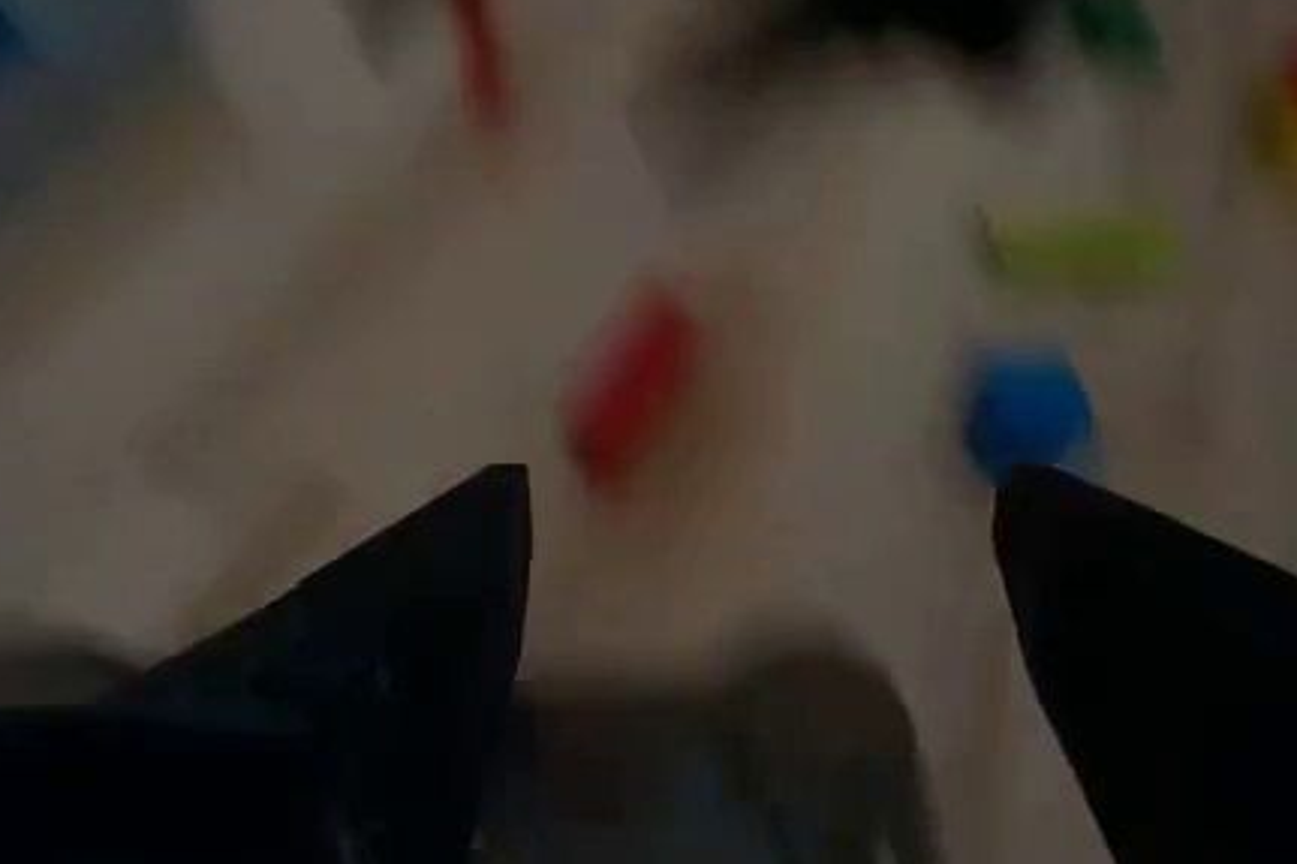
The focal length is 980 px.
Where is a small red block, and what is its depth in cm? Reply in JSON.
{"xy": [624, 404], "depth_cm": 31.0}
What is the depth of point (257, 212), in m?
0.37
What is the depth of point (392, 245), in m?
0.36
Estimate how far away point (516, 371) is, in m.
0.34
